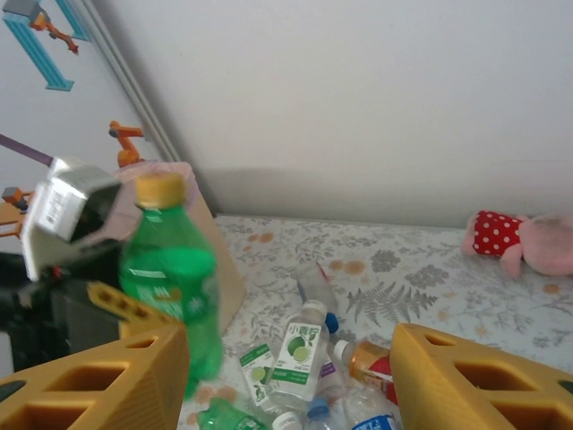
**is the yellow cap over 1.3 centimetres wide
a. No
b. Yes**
b.

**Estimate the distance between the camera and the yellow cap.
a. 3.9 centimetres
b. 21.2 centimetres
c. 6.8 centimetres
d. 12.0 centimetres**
b.

